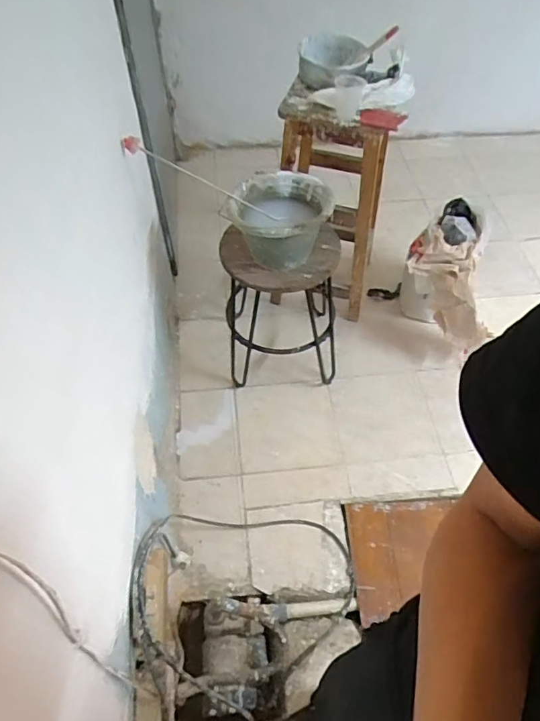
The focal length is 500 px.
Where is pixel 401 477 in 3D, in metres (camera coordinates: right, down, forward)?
(0.373, 0.331, 1.402)

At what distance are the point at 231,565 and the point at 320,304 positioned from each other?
85.6 centimetres

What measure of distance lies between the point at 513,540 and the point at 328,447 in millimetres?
1144

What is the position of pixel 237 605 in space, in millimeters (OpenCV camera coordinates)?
(-68, 519, 1053)

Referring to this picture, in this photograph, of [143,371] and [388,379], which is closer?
[143,371]

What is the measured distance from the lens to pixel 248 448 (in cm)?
144.0

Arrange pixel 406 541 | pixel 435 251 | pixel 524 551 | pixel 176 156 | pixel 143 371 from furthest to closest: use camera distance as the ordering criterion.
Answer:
pixel 176 156
pixel 435 251
pixel 406 541
pixel 143 371
pixel 524 551

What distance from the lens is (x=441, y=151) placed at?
2.51 meters

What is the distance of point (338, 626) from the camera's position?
116.6cm

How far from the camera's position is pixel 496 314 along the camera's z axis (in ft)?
5.67

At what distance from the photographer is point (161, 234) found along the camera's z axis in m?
1.54

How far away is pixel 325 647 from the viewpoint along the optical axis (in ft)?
3.72

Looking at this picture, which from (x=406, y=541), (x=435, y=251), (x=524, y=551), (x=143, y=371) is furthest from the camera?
(x=435, y=251)

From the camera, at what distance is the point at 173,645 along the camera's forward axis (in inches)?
44.47

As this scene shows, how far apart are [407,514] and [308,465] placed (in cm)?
29.9

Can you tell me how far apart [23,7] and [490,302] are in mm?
1592

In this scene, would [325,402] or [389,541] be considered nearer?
[389,541]

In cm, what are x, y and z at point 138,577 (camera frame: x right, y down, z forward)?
(-21.8, 36.0, 82.8)

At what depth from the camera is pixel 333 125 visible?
1180 mm

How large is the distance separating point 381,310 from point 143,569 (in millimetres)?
1204

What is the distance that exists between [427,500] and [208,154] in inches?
64.55

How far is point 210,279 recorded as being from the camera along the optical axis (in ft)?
5.87
